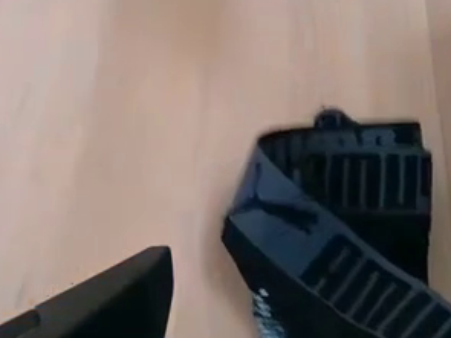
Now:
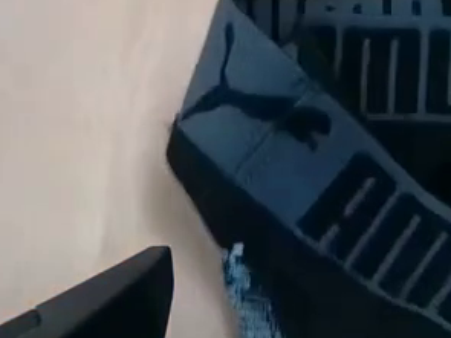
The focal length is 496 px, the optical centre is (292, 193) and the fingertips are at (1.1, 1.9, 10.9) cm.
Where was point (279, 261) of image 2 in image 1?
[288, 300]
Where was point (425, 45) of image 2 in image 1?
[383, 164]
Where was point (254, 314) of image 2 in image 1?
[272, 333]
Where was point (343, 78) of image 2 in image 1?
[330, 187]
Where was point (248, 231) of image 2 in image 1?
[269, 281]
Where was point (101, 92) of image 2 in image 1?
[179, 187]
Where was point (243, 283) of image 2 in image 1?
[266, 313]
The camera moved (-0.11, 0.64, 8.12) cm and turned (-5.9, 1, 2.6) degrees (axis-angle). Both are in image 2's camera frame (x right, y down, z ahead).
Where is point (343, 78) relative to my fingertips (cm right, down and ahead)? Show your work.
Match in image 1: (330, 187)
Lens distortion: small
Corrected for the turn = (330, 187) rotated by (5.9, -1, -2.6) degrees = (320, 134)
Shift in y = 134 - 78 = 56 px
Pixels from centre = 134 - 193 = -59 px
Depth = (focal length × move down - pixels from centre × move ahead) / shift = (496 × 0.64 - (-59) × 8.12) / 56 = (317.44 - (-479.08)) / 56 = 796.52 / 56 = 14.2 cm
Right of the camera = (x - centre x) × depth / focal length = (343 - 292) × 14.2 / 496 = 1.5 cm
Down from the camera = (y - centre y) × depth / focal length = (78 - 193) × 14.2 / 496 = -3.3 cm
From the fingertips = (right, down, depth) - fingertips = (1.5, -3.3, 14.2) - (1.1, 1.9, 10.9) = (0.4, -5.2, 3.3) cm
Would closing now pinch that exact spot? no
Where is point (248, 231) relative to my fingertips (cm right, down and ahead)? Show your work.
Match in image 1: (269, 281)
Lens distortion: small
Corrected for the turn = (269, 281) rotated by (5.9, -1, -2.6) degrees = (263, 230)
Shift in x = 263 - 248 = 15 px
Pixels from centre = 263 - 292 = -29 px
Depth = (focal length × move right - pixels from centre × move ahead) / shift = (496 × (-0.11) - (-29) × 8.12) / 15 = (-54.56 - (-235.48)) / 15 = 180.92 / 15 = 12.1 cm
Right of the camera = (x - centre x) × depth / focal length = (248 - 292) × 12.1 / 496 = -1.1 cm
Down from the camera = (y - centre y) × depth / focal length = (231 - 193) × 12.1 / 496 = 0.9 cm
From the fingertips = (right, down, depth) - fingertips = (-1.1, 0.9, 12.1) - (1.1, 1.9, 10.9) = (-2.2, -1.0, 1.2) cm
Would closing now pinch that exact spot? maybe
